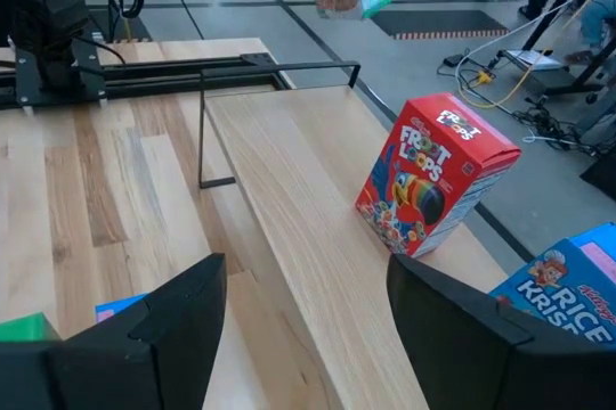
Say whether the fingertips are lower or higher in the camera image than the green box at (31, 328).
higher
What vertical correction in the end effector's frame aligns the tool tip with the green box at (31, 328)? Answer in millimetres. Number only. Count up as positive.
-113
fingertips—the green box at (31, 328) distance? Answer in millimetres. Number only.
241
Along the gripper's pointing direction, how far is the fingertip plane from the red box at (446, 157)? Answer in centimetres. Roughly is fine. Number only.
14
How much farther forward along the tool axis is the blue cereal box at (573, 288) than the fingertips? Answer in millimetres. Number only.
72
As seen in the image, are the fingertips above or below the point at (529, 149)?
below
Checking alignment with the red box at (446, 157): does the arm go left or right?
right
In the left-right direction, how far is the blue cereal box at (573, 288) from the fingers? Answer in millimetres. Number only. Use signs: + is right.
149
